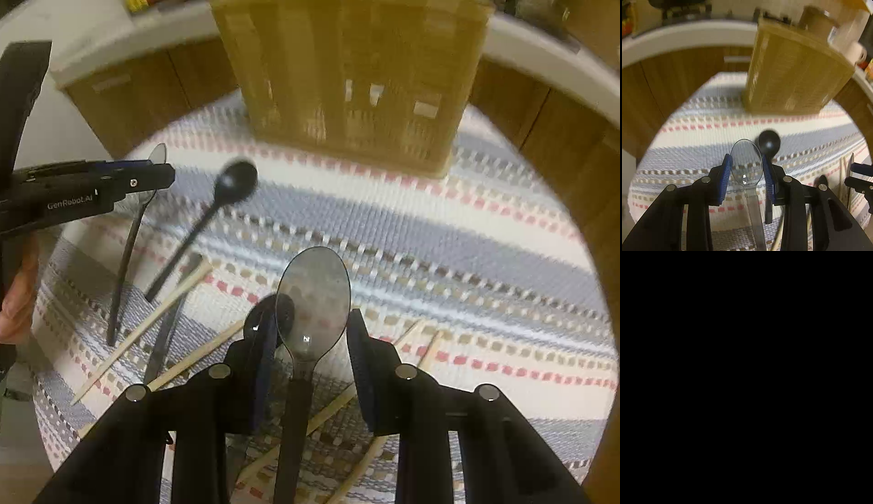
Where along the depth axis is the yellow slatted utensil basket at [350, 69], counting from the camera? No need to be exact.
The distance between the lens and the yellow slatted utensil basket at [350, 69] is 15cm.
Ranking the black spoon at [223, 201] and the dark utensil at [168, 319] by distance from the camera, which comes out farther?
Between the black spoon at [223, 201] and the dark utensil at [168, 319], the one lying at greater depth is the black spoon.
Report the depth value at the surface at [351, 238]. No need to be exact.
Along the camera's viewing axis, the surface at [351, 238] is 20cm out.
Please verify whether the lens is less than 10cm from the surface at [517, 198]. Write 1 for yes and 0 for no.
0
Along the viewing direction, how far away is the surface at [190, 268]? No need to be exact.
Seen from the camera, the surface at [190, 268] lies at a depth of 21cm.
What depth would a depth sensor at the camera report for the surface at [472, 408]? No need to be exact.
The estimated depth of the surface at [472, 408] from the camera is 6cm.
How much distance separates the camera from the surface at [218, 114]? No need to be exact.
The surface at [218, 114] is at a depth of 29cm.
